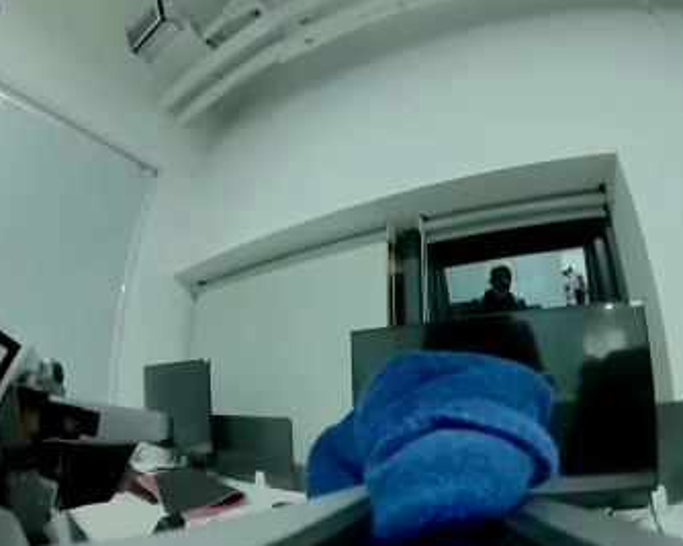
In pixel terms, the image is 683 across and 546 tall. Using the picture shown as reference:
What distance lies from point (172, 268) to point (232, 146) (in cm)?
82.7

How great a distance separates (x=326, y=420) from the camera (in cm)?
112.0

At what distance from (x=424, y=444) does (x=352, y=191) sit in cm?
120.8

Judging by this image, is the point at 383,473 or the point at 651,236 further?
the point at 651,236

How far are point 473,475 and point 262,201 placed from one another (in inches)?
62.51

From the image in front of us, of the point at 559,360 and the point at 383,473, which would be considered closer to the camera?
the point at 383,473

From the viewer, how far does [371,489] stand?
76 millimetres

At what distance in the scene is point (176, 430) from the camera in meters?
1.154

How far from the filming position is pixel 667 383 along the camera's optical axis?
44.8cm

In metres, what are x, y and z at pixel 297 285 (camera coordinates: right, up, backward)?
(-0.196, -0.053, -1.427)

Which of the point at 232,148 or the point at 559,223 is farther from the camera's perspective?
the point at 232,148

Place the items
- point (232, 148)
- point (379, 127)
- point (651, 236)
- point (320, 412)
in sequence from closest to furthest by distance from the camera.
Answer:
point (651, 236) < point (320, 412) < point (379, 127) < point (232, 148)

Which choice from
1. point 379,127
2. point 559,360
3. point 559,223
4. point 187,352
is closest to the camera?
point 559,360

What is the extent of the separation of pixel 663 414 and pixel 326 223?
1.284 meters

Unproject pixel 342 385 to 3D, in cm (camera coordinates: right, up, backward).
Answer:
(-0.9, -41.8, -113.0)

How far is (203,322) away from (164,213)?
0.685m

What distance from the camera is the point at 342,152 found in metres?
1.364

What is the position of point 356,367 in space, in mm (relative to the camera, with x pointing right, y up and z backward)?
(28, -207, -671)

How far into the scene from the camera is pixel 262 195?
1570 mm

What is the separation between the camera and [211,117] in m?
2.252

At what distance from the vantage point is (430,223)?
1173 millimetres

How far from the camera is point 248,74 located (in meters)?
1.715

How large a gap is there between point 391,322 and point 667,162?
43.01 inches
